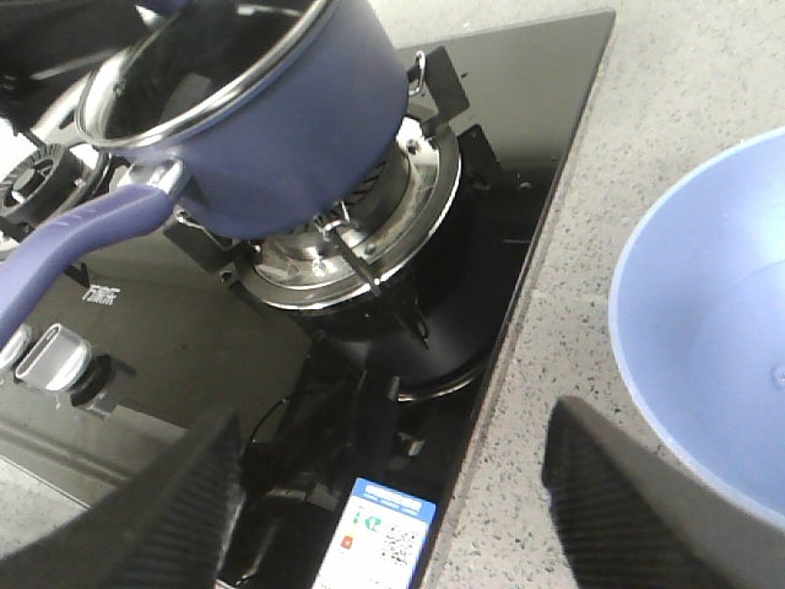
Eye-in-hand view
camera image wise should i go up or down to be aiming at the pot @ <307, 136>
Up.

right shift needed to reach the pot @ <307, 136>? Write 1 for yes and 0 for no.
0

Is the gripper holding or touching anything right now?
No, the gripper doesn't appear to be holding anything.

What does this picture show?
It shows a blue pot on a black gas stove beside a light blue bowl on a speckled grey counter, seen from above a gripper's dark fingers.

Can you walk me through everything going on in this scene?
A blue pot with a long handle sits on a burner of a black gas stove, and another burner is partly visible on the left. A light blue bowl rests on the speckled grey countertop to the right. The blurry dark fingers of a gripper show at the bottom, near a label with a QR code on the stove.

Looking at this photo, what's the depth of the stove dial @ <55, 356>?
43.8 cm.

